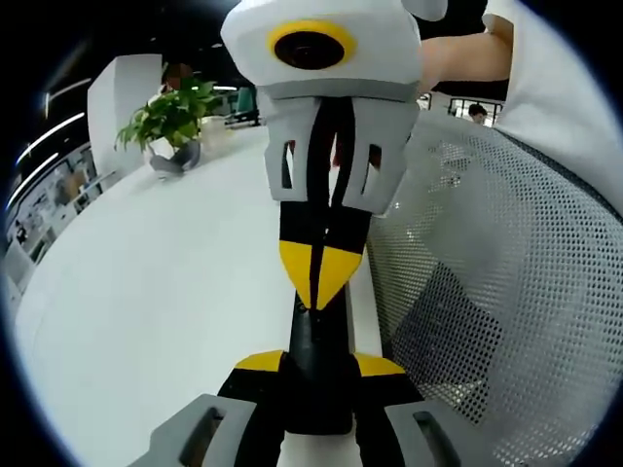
The distance between the lens and pixel [254, 360] is 9.1 cm.
The camera sees pixel [299, 350] at a depth of 11.1 cm.
From the viewpoint of this photo, pixel [238, 182] is 36.3 cm away.
